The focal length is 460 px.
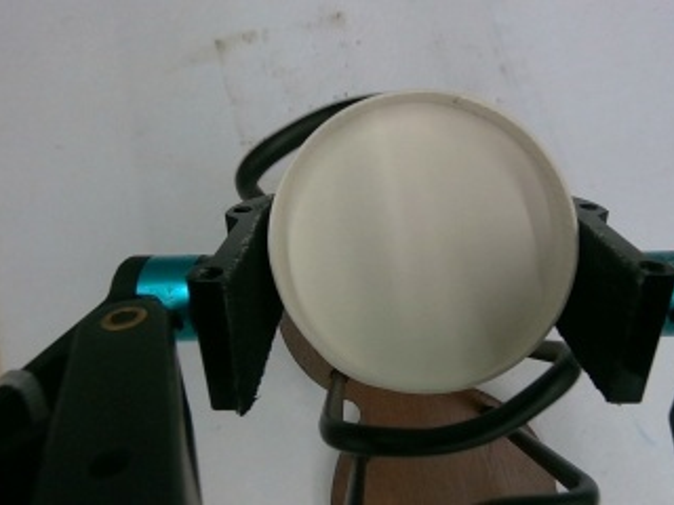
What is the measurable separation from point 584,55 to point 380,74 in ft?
0.386

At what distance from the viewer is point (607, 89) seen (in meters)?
0.245

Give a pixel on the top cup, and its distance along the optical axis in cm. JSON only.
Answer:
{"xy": [420, 243], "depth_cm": 9.2}

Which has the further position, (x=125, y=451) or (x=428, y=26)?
(x=428, y=26)

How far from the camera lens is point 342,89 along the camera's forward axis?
0.253m

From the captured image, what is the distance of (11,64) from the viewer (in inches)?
10.41

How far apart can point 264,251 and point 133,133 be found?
19.4 cm

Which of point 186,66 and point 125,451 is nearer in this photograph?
point 125,451

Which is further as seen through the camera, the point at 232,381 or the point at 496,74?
the point at 496,74

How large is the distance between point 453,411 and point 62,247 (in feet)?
0.704

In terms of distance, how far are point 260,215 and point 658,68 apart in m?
0.267

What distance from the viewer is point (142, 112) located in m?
0.256

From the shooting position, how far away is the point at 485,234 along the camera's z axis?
9.1 cm

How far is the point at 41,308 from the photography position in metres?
0.242

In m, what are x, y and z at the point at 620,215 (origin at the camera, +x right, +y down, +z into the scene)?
(0.154, -0.020, 0.235)

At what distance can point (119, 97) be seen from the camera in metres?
0.258

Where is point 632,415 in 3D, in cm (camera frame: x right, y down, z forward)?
(15.1, 8.3, 22.0)

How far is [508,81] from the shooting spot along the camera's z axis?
0.249 m
